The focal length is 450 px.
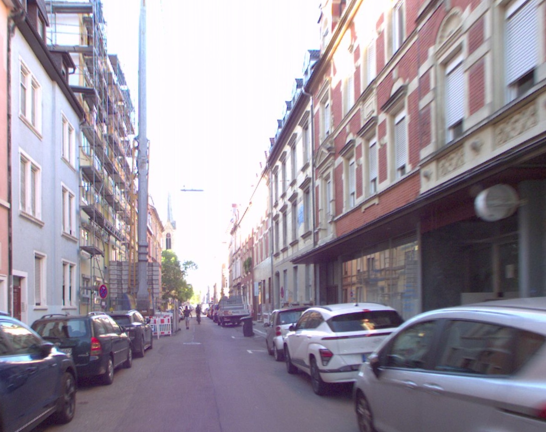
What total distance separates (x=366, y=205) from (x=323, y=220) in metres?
5.37

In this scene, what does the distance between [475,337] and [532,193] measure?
523 cm

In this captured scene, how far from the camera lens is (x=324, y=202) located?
2129 centimetres

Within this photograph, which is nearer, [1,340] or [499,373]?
[499,373]

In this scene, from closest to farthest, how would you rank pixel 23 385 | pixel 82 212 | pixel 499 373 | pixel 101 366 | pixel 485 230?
pixel 499 373 → pixel 23 385 → pixel 101 366 → pixel 485 230 → pixel 82 212

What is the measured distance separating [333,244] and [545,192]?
26.3ft

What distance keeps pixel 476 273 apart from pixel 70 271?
17.5 m

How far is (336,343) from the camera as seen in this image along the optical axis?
293 inches

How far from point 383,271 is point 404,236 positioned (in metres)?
1.41

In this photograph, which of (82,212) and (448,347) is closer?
(448,347)

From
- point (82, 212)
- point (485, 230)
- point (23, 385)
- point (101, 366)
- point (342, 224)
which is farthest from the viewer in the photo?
point (82, 212)

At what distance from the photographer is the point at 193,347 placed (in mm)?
15417

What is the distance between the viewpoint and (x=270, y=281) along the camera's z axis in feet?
117

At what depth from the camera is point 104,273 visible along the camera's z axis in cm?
2803

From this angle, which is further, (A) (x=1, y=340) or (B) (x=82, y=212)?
(B) (x=82, y=212)

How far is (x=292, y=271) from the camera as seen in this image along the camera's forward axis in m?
27.5

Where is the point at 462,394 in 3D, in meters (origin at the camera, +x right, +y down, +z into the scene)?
(1.31, 1.24, 3.16)

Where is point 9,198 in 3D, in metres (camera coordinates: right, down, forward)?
(-8.63, -0.61, 13.89)

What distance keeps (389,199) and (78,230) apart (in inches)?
600

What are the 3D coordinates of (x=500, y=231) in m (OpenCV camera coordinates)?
(5.30, 0.49, 11.61)

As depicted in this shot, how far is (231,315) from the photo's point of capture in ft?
110

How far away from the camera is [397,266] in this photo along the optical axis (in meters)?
14.7

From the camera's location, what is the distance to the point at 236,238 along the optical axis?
64.3 meters
